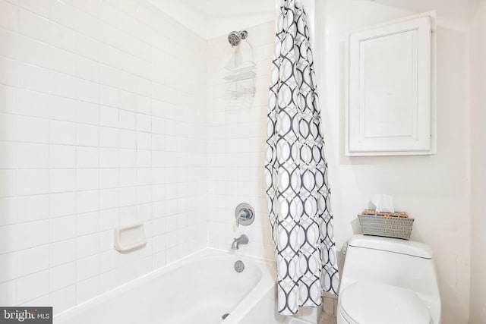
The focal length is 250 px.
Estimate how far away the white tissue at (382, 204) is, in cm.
162.4
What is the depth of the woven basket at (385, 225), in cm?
156.9
